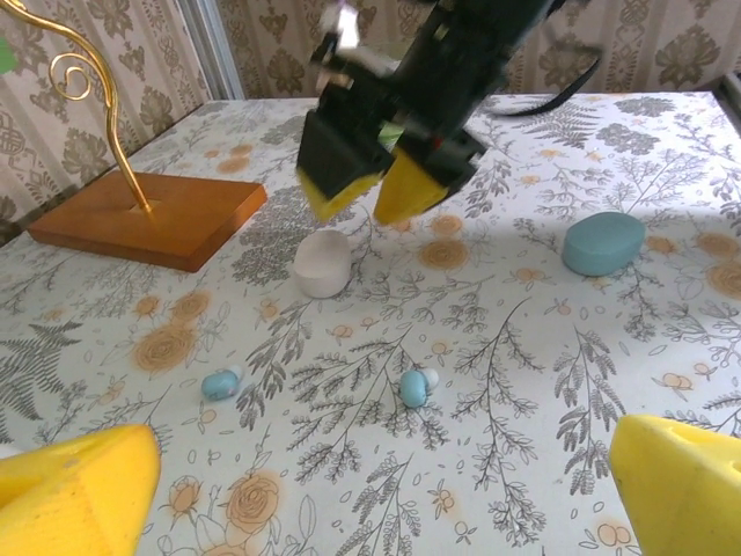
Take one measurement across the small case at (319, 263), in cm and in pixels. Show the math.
Actual size ~ 4.3 cm
Opposite edges: (293, 263), (351, 263)
Size in pixels = 351 - 293 = 58 px
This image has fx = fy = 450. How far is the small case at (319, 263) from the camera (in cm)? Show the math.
Distance from the camera = focal length * actual size / size in pixels = 450 * 4.3 / 58 = 33.4 cm
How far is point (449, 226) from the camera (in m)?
0.389
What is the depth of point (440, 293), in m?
0.329
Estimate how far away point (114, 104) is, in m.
0.396
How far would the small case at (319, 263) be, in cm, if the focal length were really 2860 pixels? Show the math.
Distance from the camera = focal length * actual size / size in pixels = 2860 * 4.3 / 58 = 212.0 cm
